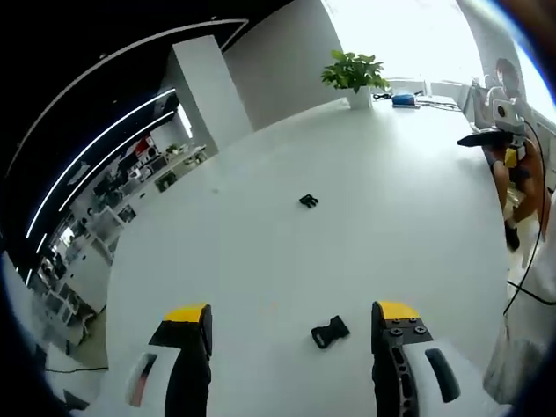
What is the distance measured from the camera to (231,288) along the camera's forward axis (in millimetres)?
206

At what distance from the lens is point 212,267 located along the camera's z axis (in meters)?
0.25

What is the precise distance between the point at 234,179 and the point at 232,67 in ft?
12.78

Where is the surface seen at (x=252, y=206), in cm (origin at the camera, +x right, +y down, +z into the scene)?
(-4.7, -0.4, 34.5)

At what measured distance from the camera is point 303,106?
2676 mm

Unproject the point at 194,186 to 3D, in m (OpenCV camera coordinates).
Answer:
(-0.302, -0.081, 0.628)

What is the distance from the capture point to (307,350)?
121 mm

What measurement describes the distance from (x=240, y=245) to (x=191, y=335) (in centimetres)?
20.1

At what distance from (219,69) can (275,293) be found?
11.197ft

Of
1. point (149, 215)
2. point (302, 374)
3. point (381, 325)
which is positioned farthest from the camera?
point (149, 215)

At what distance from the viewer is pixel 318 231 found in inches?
9.12

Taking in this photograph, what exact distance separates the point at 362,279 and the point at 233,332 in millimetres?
141

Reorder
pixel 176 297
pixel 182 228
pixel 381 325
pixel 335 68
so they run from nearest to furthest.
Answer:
pixel 381 325
pixel 176 297
pixel 182 228
pixel 335 68

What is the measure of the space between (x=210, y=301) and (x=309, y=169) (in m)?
0.31

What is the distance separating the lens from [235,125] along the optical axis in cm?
291.3

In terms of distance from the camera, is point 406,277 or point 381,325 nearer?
point 381,325

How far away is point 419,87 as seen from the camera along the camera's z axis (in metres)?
1.27

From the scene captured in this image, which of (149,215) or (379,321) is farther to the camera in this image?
(149,215)

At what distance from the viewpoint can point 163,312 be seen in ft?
0.67

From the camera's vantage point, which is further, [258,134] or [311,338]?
[258,134]

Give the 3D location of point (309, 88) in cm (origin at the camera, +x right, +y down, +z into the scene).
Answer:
(44.5, -181.8, 236.5)

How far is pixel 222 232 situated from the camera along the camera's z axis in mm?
313

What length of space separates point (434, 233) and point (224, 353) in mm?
259
